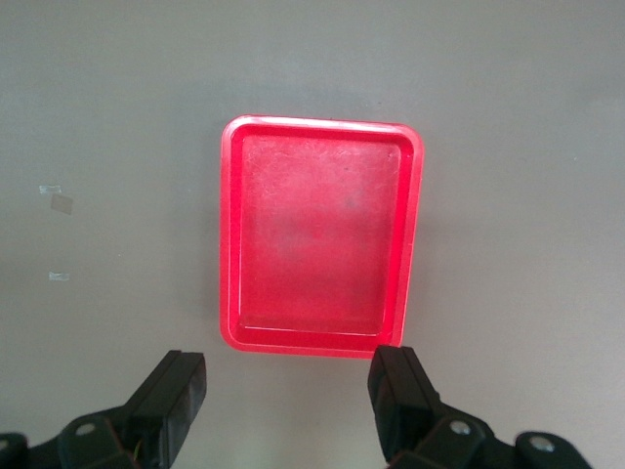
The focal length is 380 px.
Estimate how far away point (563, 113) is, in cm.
50.3
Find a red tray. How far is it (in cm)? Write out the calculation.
Pixel: (319, 194)
Edge pixels: (310, 354), (324, 120)
Apparent size = sqrt((324 - 310)**2 + (354 - 120)**2) = 234 px
True size ~ 32.7 cm
Depth = focal length * true size / apparent size = 380 * 32.7 / 234 = 53.1 cm
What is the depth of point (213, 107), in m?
0.511
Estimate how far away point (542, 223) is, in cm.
53.5
